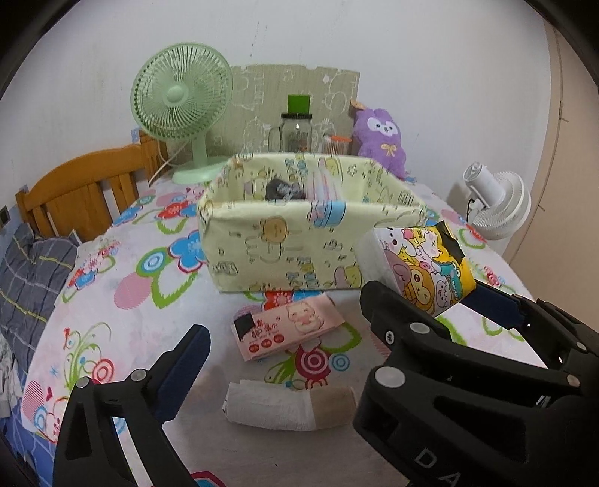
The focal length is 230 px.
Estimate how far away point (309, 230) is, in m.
0.175
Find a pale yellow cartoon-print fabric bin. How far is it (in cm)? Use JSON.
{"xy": [258, 244], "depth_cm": 17.9}
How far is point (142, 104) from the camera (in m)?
0.290
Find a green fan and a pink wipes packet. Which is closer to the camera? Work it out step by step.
Green fan: at (182, 92), depth: about 29.2 cm
Pink wipes packet: at (267, 332), depth: about 18.2 cm
Depths: 18.2 < 29.2
Answer: pink wipes packet
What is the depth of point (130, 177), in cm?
54.6
